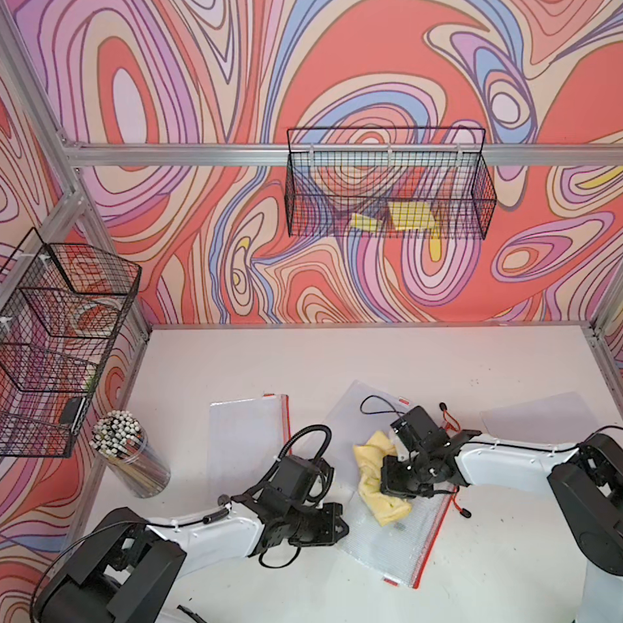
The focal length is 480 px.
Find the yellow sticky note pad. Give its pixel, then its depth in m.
(406, 214), 0.915 m
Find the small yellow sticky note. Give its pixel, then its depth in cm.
(363, 222), 83.9 cm
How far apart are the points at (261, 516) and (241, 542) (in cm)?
4.6
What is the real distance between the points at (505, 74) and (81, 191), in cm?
82.8
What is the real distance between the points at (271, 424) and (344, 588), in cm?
37.0
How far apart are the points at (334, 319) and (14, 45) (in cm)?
80.2
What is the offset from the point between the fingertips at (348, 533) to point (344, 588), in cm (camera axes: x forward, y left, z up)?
-4.0, 0.5, -8.1
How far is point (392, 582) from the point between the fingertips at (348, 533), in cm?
11.4
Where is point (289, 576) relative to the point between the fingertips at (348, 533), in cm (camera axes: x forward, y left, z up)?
-3.1, 10.3, -6.4
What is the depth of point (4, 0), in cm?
72.9
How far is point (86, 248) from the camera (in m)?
0.827
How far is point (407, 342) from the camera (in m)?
1.263
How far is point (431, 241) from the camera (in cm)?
109.7
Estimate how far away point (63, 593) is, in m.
0.447
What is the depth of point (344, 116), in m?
0.889
